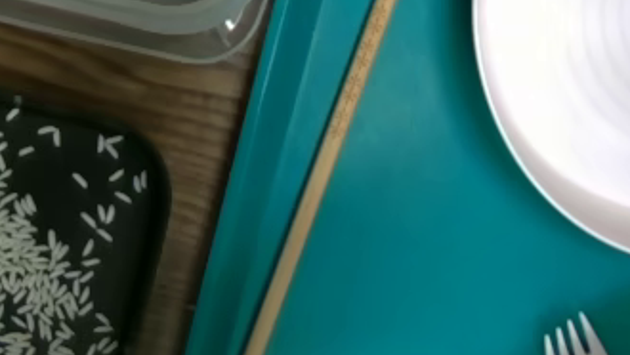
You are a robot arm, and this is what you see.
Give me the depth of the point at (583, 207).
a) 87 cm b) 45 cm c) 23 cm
c
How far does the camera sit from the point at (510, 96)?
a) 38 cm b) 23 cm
b
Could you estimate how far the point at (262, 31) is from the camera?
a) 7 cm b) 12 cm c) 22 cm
c
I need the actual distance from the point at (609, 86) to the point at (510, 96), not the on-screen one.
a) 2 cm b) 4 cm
b
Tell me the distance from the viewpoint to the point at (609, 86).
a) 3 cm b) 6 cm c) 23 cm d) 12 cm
c
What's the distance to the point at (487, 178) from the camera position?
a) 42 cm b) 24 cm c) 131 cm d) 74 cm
b
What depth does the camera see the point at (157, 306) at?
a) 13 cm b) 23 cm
b
